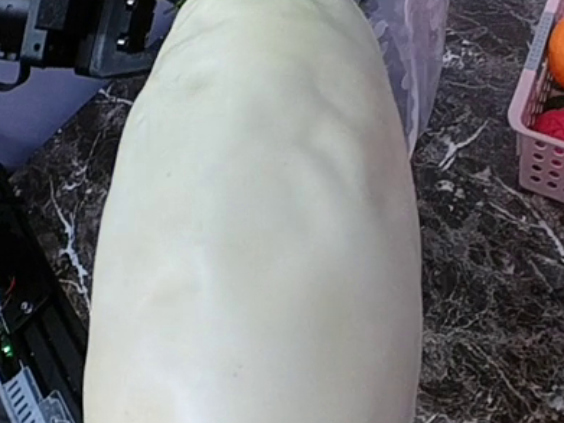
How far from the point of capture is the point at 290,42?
9.2cm

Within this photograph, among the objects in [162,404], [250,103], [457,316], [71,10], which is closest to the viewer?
[162,404]

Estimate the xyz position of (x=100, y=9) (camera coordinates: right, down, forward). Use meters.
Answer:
(-0.088, -0.101, 0.219)

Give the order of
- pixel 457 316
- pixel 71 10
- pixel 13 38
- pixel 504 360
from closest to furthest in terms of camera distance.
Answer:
1. pixel 71 10
2. pixel 13 38
3. pixel 504 360
4. pixel 457 316

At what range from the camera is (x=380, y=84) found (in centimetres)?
9.7

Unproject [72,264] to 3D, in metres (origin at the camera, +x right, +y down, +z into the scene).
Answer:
(-0.230, 0.058, 0.509)

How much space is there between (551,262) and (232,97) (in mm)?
349

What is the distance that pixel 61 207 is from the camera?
56.6 centimetres

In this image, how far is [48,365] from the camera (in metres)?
0.446

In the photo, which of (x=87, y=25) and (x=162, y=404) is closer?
(x=162, y=404)

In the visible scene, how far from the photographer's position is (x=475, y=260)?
370mm

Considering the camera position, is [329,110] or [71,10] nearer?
[329,110]

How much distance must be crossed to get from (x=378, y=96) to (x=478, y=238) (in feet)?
1.052

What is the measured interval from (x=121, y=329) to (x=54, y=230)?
1.777 feet

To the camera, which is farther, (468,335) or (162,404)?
(468,335)

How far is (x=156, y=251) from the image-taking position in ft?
0.234

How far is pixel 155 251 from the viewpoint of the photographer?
0.071 metres

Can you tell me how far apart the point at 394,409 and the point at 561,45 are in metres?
0.376

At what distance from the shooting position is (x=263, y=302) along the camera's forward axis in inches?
2.53

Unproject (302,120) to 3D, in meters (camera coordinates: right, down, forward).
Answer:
(0.003, -0.015, 0.080)

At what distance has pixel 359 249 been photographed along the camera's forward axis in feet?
0.235

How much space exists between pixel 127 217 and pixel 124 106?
0.599m
